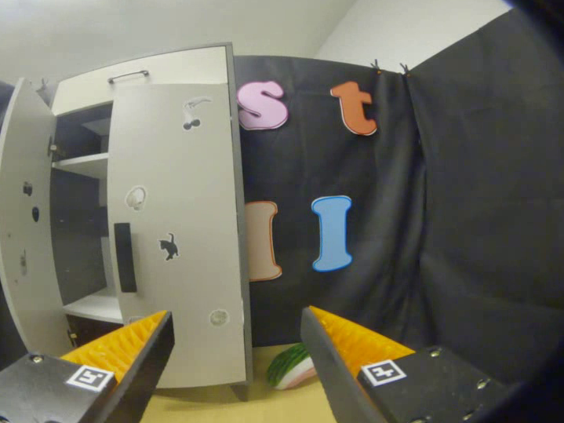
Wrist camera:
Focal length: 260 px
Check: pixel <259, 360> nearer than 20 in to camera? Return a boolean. false
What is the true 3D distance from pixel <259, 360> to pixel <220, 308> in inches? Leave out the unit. 21.2
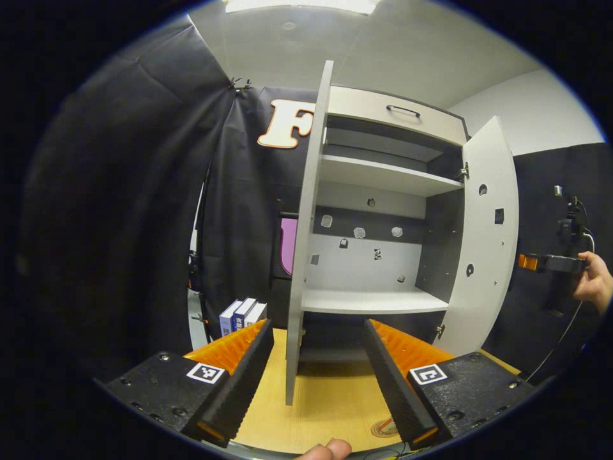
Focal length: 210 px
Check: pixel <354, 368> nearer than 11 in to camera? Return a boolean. false
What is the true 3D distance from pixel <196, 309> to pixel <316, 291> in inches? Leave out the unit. 24.0
